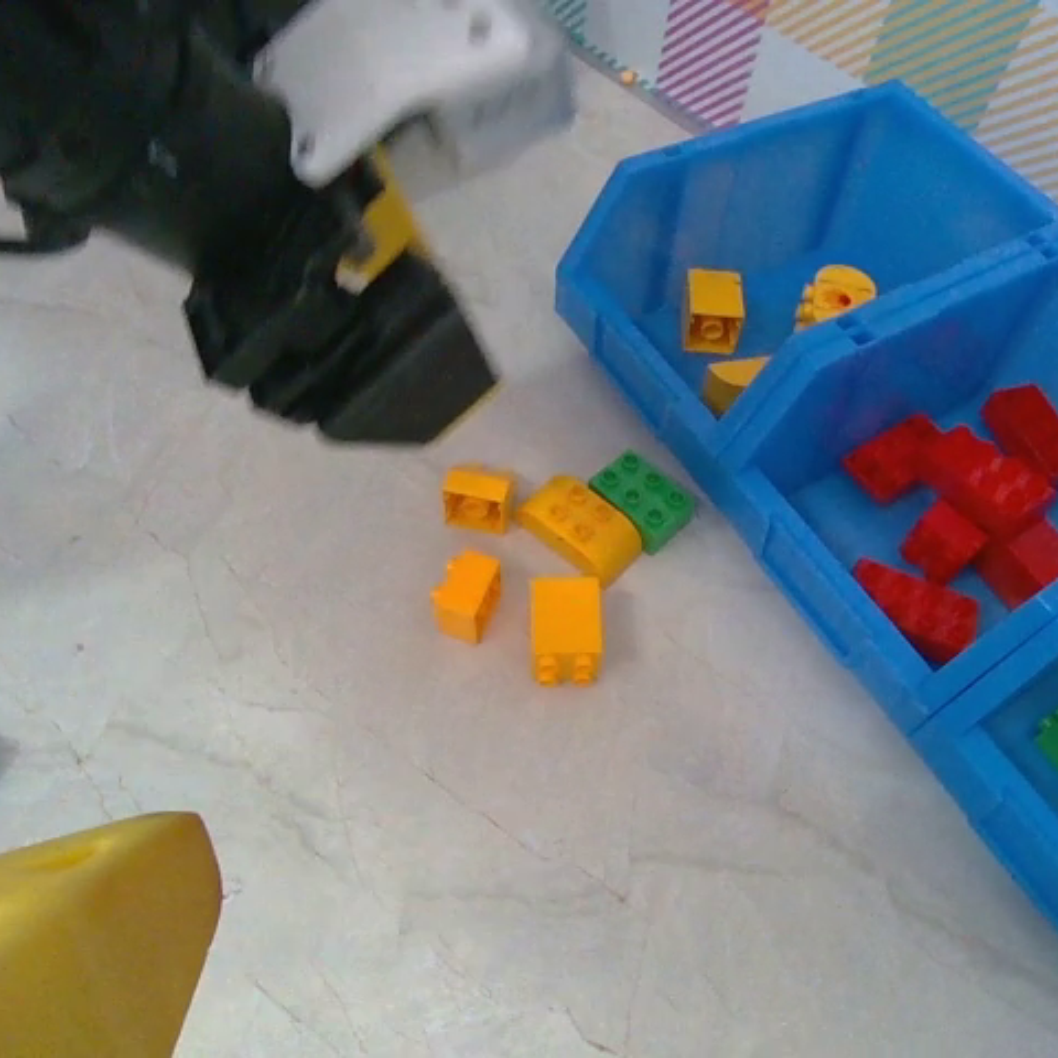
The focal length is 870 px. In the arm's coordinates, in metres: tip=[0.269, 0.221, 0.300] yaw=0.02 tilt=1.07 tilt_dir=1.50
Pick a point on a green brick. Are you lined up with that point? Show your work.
Green brick: pixel (633, 486)
Spot straight below the gripper: (530, 1052)
Error right in the image ~ 0.037 m
Error up in the image ~ 0.253 m
Image right, in the arm's axes = (cos(yaw), sin(yaw)) = (cos(0.02), sin(0.02)) = (1.000, 0.020)
Image up, in the arm's axes = (-sin(yaw), cos(yaw)) = (-0.020, 1.000)
Move = error right * image right + error up * image up = 0.037 * (1.000, 0.020) + 0.253 * (-0.020, 1.000) = (0.032, 0.254) m
Target = tip + move = (0.269, 0.221) + (0.032, 0.254) = (0.301, 0.475) m
Distance to move = sqrt(0.032**2 + 0.254**2) = 0.256 m
Lined up (within 0.02 m)? 0.256 >= 0.02, so no
